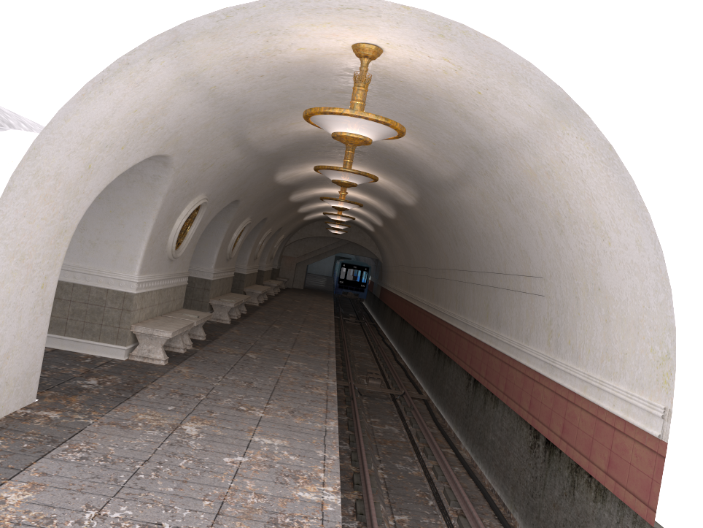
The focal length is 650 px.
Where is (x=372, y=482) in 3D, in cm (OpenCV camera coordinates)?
(28, 296, 881)

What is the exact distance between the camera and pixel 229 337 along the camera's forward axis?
43.5 ft

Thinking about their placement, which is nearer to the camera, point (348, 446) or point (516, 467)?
point (516, 467)

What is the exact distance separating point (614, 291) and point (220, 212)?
10.3 meters

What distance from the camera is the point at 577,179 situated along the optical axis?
6.08 metres

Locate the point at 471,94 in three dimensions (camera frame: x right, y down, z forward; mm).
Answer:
(1204, -1699, 6494)

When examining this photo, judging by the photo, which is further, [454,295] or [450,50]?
[454,295]

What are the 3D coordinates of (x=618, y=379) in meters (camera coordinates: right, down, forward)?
(2.51, 1.09, 6.13)

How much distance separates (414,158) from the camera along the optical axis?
10.7 metres

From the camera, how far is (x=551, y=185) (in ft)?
22.2

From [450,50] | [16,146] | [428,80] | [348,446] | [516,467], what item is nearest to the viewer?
[450,50]

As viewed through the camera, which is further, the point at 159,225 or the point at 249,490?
the point at 159,225

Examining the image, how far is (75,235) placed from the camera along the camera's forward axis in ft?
30.4

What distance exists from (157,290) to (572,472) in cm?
682

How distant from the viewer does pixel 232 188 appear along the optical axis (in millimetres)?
12466

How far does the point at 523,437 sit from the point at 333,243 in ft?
89.4

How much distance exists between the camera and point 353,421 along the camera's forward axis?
11.9 m

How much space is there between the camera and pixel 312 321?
63.6 ft

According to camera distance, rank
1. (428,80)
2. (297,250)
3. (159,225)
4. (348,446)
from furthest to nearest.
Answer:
(297,250), (348,446), (159,225), (428,80)

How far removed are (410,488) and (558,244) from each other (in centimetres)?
432

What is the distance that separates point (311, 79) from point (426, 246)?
10.3 meters

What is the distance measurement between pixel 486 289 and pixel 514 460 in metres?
3.29

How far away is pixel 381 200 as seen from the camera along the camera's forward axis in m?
18.2
